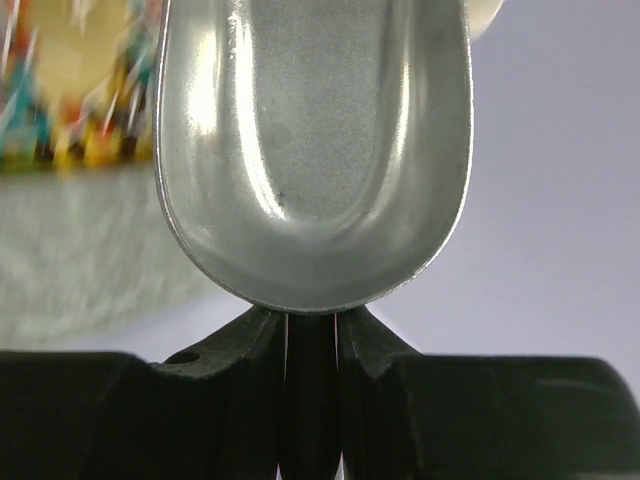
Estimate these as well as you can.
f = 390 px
Tell me how far into the scene pixel 583,30 sits, measured from the camera. I need it in centimetres.
Answer:
44.9 centimetres
is pixel 296,88 closer than 8.6 centimetres to the camera
Answer:
no
Depth estimate for the empty metal scoop at 315,150, please. I need it in centimetres.
Answer:
12.5 centimetres
Say the depth of pixel 615,346. I need it in centimetres.
Answer:
47.4 centimetres
From this vantage point, how far off is pixel 54,338 (centimetres)?
Answer:
46.5 centimetres
Pixel 405,423 is how far from the camera (centimetres)?
Answer:
3.1 centimetres
What depth would a depth sensor at the camera report for pixel 420,31 (centimetres)?
Answer:
11.0 centimetres
I want to know how far pixel 118,304 is from the camera. I need it in centimetres.
Answer:
49.7 centimetres
